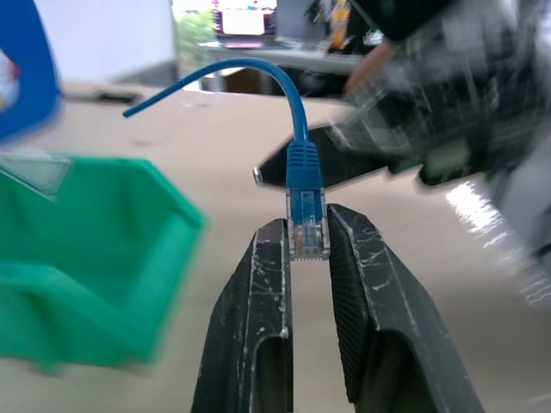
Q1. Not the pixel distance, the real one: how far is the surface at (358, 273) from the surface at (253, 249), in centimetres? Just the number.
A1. 2.3

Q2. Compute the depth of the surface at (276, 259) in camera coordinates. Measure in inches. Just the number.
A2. 2.8

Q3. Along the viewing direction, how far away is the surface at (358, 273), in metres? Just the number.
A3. 0.066

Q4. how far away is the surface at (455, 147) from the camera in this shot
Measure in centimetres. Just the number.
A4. 13.2

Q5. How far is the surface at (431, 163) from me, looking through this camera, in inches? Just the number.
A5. 5.5

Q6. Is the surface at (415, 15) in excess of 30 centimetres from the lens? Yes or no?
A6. no

